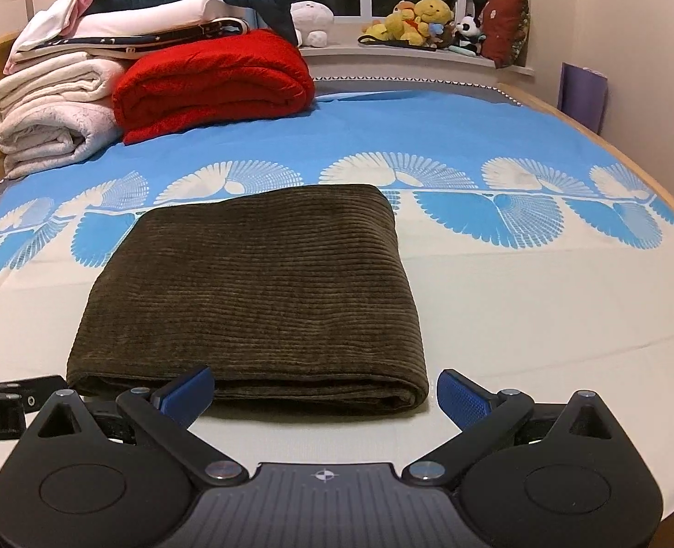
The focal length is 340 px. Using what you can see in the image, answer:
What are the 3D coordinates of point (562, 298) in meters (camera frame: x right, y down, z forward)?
(0.281, 0.027, 0.361)

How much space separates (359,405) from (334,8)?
2246 millimetres

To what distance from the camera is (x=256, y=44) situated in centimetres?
77.1

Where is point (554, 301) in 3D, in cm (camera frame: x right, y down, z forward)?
(26.6, 3.0, 35.9)

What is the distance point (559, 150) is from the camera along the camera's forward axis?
717 mm

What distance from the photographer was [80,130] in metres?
0.717

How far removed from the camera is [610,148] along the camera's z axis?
70.7 centimetres

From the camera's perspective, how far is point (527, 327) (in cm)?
33.3

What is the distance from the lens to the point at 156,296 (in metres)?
0.298

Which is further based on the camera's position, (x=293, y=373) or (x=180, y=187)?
(x=180, y=187)

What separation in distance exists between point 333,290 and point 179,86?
0.777 meters

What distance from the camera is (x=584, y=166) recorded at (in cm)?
65.1

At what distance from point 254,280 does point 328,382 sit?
0.125 meters

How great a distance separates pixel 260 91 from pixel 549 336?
844 mm

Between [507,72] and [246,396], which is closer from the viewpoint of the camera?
[246,396]

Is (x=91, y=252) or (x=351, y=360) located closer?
(x=351, y=360)

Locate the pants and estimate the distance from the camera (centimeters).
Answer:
(256, 284), 31.7 centimeters

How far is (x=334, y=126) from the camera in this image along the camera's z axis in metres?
0.796
